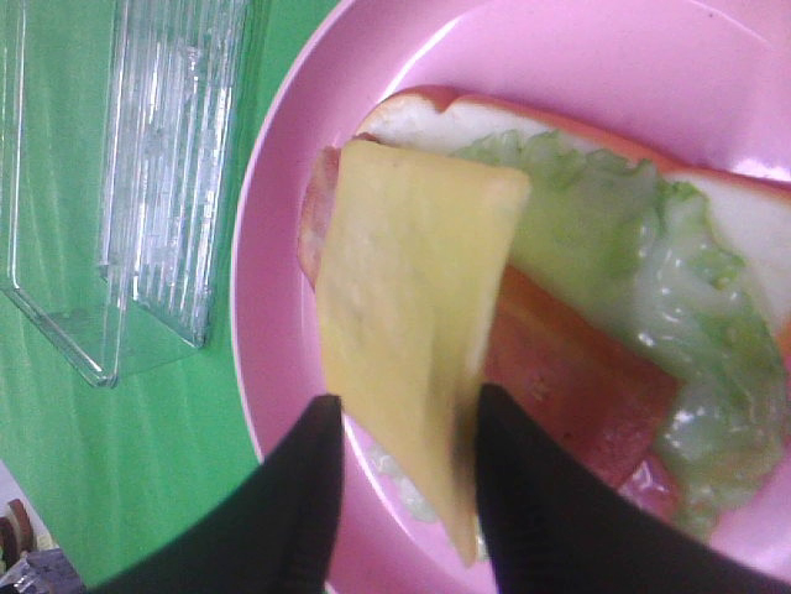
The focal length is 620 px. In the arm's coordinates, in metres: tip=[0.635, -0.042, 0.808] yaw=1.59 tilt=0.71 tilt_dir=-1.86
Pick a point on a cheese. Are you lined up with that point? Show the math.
Cheese: pixel (424, 223)
Spot straight below the gripper: (432, 416)
Gap right in the picture ~ -0.005 m
Gap up in the picture ~ 0.040 m
Picture right, in the arm's axes = (cos(yaw), sin(yaw)) = (cos(1.59), sin(1.59)) = (-0.019, 1.000)
Picture up, in the arm's axes = (-sin(yaw), cos(yaw)) = (-1.000, -0.019)
Move = gap right * picture right + gap up * picture up = -0.005 * (-0.019, 1.000) + 0.040 * (-1.000, -0.019) = (-0.040, -0.006) m
New position = tip + move = (0.635, -0.042) + (-0.040, -0.006) = (0.595, -0.048) m
Length of the move = sqrt((-0.040)**2 + (-0.006)**2) = 0.040 m
Lined up (within 0.02 m)? 0.040 >= 0.02, so no
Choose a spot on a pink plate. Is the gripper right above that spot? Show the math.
Pink plate: pixel (687, 77)
Spot straight below the gripper: (432, 416)
Gap right in the picture ~ 0.031 m
Gap up in the picture ~ 0.072 m
Picture right, in the arm's axes = (cos(yaw), sin(yaw)) = (cos(1.59), sin(1.59)) = (-0.019, 1.000)
Picture up, in the arm's axes = (-sin(yaw), cos(yaw)) = (-1.000, -0.019)
Move = gap right * picture right + gap up * picture up = 0.031 * (-0.019, 1.000) + 0.072 * (-1.000, -0.019) = (-0.073, 0.030) m
New position = tip + move = (0.635, -0.042) + (-0.073, 0.030) = (0.562, -0.012) m
Length of the move = sqrt((-0.073)**2 + 0.030**2) = 0.079 m
Lined up (within 0.02 m)? 0.079 >= 0.02, so no
